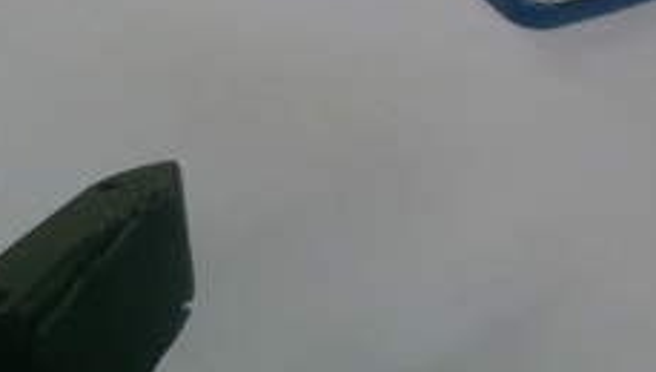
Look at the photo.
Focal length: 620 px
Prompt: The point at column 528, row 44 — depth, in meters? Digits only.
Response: 0.250

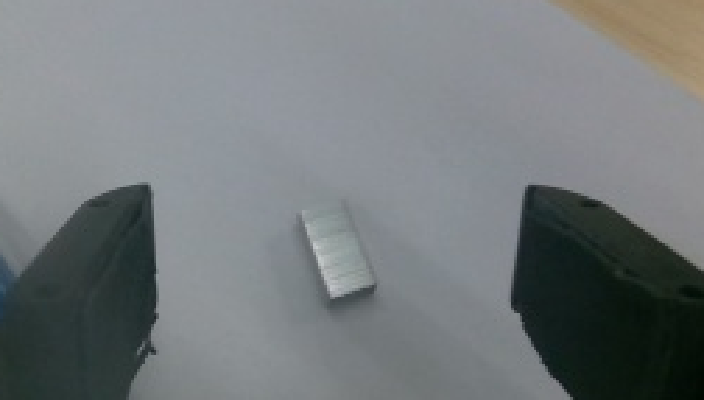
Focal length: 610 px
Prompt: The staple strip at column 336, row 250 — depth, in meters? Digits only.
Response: 0.150

